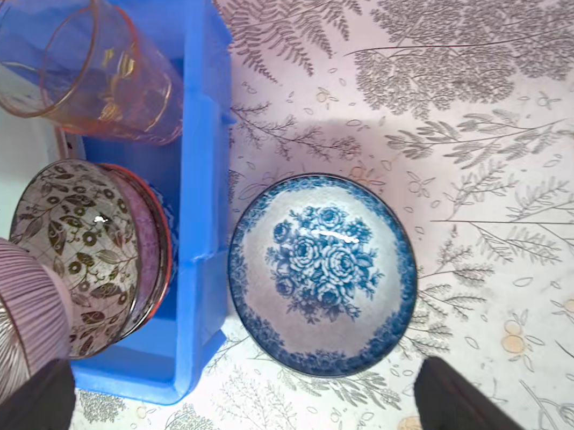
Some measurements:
which nearer the pink-striped bowl located at [6, 292] or the blue-white bowl located at [321, 252] - The pink-striped bowl
gripper opening for the blue-white bowl located at [321, 252] - 11.6 centimeters
